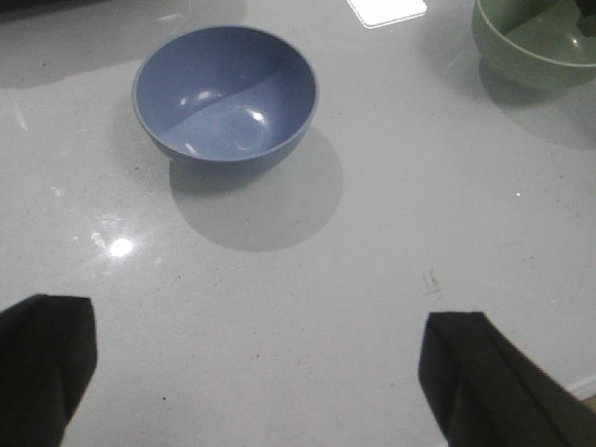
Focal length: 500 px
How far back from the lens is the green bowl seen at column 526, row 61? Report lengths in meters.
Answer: 0.40 m
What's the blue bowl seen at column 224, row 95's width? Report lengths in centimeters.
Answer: 13 cm
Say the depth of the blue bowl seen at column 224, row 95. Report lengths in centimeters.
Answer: 43 cm
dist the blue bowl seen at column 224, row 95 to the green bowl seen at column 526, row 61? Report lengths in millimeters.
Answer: 241 mm
